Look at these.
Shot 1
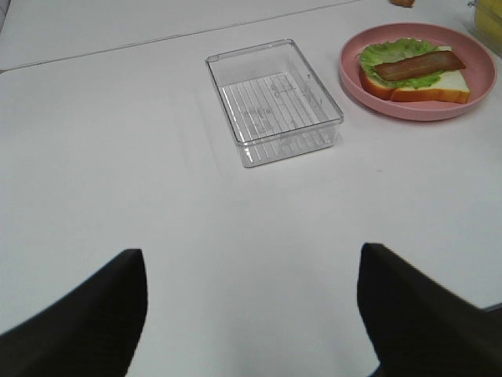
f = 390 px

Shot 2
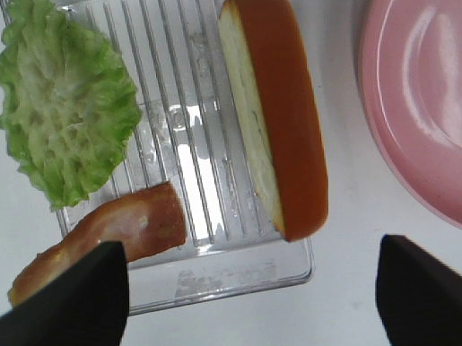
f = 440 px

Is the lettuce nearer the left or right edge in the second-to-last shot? right
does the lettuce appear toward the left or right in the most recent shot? left
